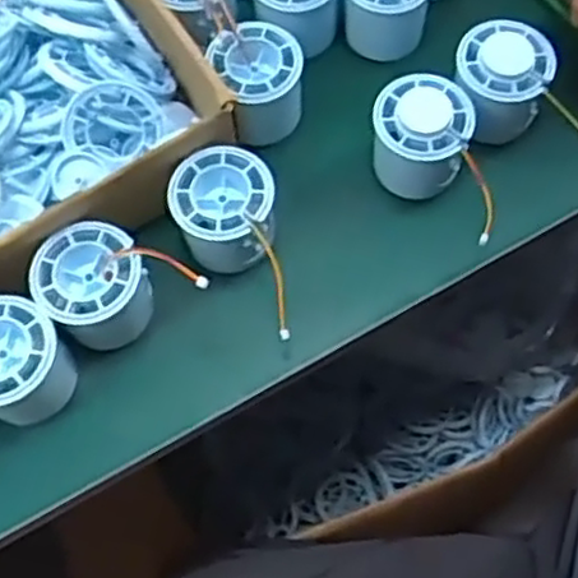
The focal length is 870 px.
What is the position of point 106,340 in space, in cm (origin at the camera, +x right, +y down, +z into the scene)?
(-10.1, 2.8, 48.9)

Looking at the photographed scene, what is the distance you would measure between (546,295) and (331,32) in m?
0.311

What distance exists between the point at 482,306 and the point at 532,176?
224 millimetres

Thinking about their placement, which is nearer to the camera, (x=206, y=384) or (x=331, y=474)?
(x=206, y=384)

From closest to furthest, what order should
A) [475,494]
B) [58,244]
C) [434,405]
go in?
[58,244], [475,494], [434,405]

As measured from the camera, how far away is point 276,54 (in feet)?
1.644

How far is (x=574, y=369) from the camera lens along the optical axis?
846mm

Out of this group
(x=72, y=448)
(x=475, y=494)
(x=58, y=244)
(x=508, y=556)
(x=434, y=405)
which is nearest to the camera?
(x=58, y=244)

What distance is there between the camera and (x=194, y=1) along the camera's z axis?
0.509m

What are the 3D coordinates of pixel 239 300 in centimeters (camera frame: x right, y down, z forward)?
(-2.9, 0.6, 50.7)

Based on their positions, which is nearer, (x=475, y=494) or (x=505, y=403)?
(x=475, y=494)

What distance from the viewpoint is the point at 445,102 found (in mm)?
471

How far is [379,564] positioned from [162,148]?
0.363 meters

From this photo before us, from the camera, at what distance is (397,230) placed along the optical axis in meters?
0.510

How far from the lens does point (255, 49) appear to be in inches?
19.78

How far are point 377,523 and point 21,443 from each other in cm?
37.4

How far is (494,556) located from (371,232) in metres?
0.263

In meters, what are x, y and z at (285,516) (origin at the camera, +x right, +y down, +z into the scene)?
(-0.003, 0.222, 0.869)

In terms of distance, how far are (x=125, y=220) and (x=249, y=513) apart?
47.0 centimetres

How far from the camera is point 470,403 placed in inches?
33.90

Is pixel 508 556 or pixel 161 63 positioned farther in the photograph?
pixel 508 556

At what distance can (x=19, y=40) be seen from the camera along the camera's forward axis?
518 millimetres

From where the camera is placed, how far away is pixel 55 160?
0.499 meters
